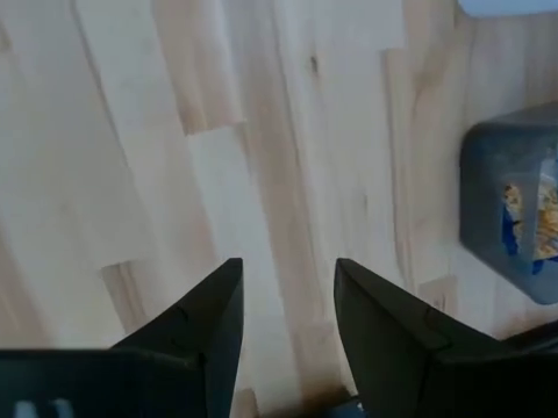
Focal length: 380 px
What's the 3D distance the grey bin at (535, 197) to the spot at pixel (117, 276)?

Approximately 0.313 m.

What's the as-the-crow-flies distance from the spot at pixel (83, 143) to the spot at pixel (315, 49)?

Approximately 0.172 m.

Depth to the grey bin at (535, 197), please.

Approximately 0.284 m.

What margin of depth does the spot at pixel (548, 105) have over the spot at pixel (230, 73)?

Approximately 0.090 m.

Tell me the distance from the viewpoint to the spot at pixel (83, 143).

Approximately 0.239 m.

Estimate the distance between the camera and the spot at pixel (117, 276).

Approximately 0.275 m.

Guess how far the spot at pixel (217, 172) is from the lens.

Approximately 0.273 m.

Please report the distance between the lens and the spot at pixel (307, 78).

Approximately 0.272 m.

